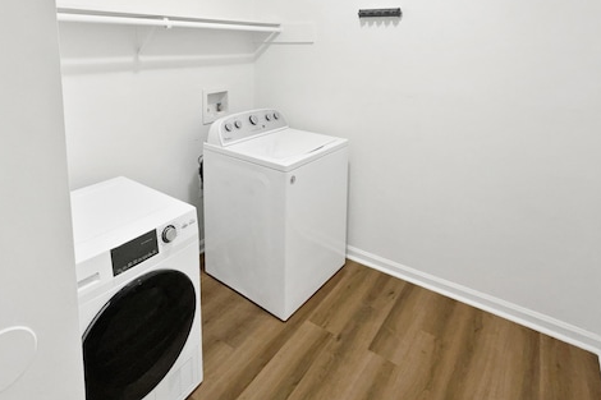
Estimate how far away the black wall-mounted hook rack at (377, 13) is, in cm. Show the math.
Endpoints: (357, 13), (402, 12)
True size ≈ 22.3 cm
Apparent size = √((402 - 357)² + (13 - 12)²) = 45 px
Focal length ≈ 430 px
Depth = focal length × true size / apparent size = 430 × 22.3 / 45 = 213.1 cm
